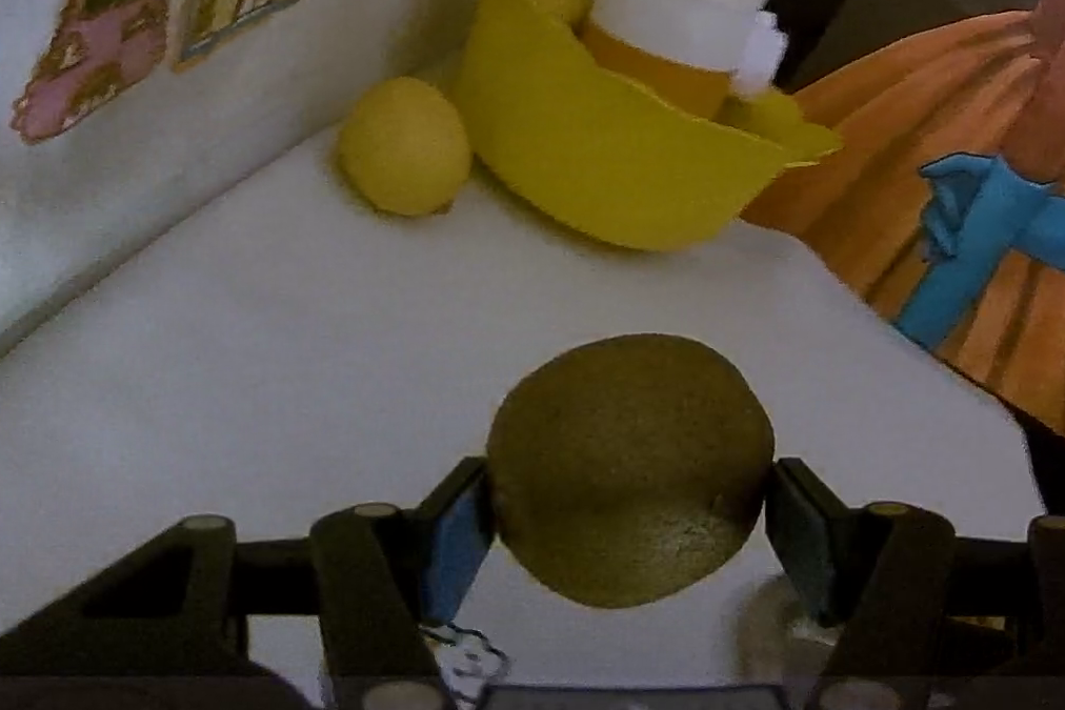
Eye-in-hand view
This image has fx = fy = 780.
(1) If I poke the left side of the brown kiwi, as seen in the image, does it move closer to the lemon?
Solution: No.
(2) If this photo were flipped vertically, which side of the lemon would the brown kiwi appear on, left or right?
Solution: Right.
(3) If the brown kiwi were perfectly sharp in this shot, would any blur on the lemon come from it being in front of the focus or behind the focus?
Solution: Behind the focus.
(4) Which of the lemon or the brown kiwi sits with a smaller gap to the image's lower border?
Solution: The brown kiwi.
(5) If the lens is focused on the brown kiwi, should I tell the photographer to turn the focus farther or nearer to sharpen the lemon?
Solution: Farther.
